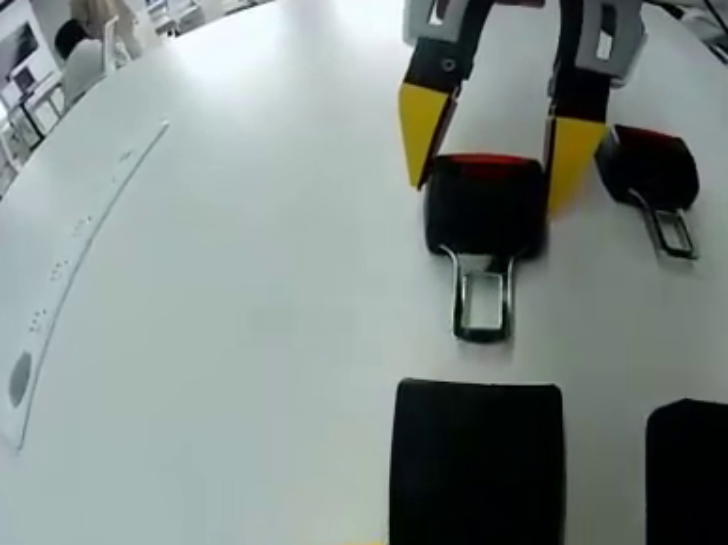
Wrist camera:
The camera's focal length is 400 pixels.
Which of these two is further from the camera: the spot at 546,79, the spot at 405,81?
spot at 546,79
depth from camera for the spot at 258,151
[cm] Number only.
24.6
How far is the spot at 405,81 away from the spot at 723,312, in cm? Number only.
17.8
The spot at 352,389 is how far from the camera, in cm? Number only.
14.4
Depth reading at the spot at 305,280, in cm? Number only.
17.7
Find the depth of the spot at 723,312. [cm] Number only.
12.7
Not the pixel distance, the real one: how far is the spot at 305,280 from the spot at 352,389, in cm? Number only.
5.6
